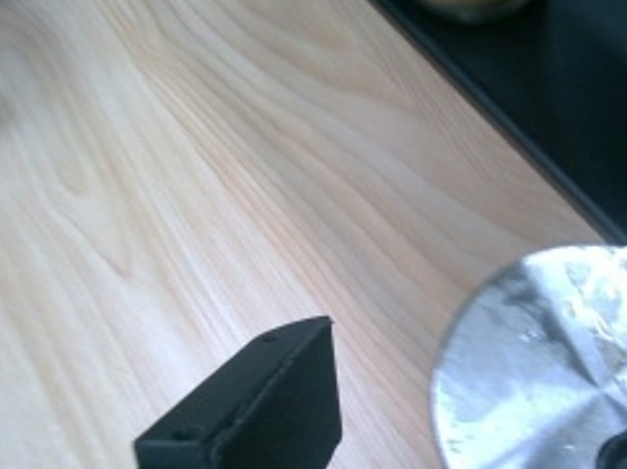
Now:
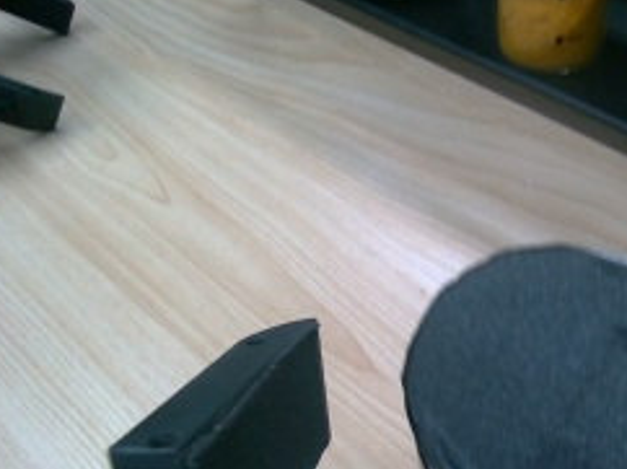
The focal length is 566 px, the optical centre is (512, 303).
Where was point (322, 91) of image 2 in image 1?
[337, 146]
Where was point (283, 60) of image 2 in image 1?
[303, 81]
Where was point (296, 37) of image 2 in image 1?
[328, 44]
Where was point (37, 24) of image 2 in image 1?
out of view
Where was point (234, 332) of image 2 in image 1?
out of view
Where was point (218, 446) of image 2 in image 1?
on the gripper
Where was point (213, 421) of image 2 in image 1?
on the gripper
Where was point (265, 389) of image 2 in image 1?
on the gripper
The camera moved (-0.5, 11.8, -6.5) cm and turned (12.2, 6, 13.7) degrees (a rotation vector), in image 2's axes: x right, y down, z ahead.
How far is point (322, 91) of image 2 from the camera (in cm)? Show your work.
In image 1: (337, 146)
Lens distortion: small
Corrected for the turn = (337, 146) rotated by (-12.2, -6, -13.7) degrees = (257, 319)
Parallax in y = 319 − 91 = 228 px
Pixels from centre = 319 − 303 = 16 px
Depth = (focal length × move down − pixels from centre × move ahead) ÷ parallax = (566 × 11.8 − 16 × (-6.5)) ÷ 228 = (6678.8 − (-104)) ÷ 228 = 6782.8 ÷ 228 = 29.7 cm
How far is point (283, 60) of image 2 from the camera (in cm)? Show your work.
In image 1: (303, 81)
Lens distortion: small
Corrected for the turn = (303, 81) rotated by (-12.2, -6, -13.7) degrees = (212, 264)
Parallax in y = 264 − 60 = 204 px
Pixels from centre = 264 − 303 = -39 px
Depth = (focal length × move down − pixels from centre × move ahead) ÷ parallax = (566 × 11.8 − (-39) × (-6.5)) ÷ 204 = (6678.8 − 253.5) ÷ 204 = 6425.3 ÷ 204 = 31.5 cm
